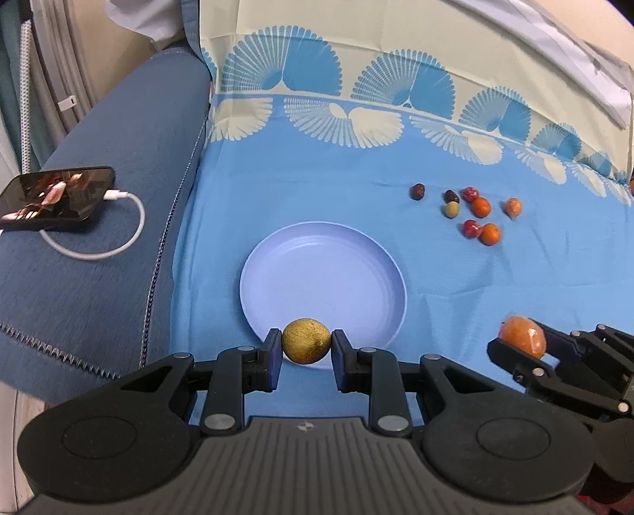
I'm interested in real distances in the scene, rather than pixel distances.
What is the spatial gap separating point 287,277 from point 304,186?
185mm

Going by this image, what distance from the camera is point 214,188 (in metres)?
0.453

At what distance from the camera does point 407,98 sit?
61.0 cm

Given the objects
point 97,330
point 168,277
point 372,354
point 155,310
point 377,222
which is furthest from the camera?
point 377,222

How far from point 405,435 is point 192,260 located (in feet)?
1.189

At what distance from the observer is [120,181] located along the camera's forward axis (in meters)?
0.264

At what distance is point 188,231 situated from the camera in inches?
15.47

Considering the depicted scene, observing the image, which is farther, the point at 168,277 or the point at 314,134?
the point at 314,134

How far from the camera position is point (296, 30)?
48.0cm

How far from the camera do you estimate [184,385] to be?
3.13 inches

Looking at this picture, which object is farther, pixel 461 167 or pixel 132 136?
pixel 461 167

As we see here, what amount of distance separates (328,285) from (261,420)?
0.313 m

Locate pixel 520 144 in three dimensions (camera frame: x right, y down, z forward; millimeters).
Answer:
(652, -370, 675)

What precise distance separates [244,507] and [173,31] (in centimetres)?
78.9

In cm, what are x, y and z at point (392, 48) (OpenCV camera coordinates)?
(19.0, -49.0, 51.9)

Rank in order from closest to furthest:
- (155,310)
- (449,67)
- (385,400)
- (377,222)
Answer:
(385,400), (155,310), (377,222), (449,67)

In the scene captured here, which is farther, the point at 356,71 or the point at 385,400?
the point at 356,71

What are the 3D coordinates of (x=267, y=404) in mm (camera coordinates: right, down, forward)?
(-43, 148, 286)

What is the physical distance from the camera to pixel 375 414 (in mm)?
64

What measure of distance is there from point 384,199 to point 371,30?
40.5 cm

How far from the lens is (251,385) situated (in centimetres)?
9.6

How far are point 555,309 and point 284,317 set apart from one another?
0.461 metres

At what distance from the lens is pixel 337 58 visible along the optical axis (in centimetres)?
53.4
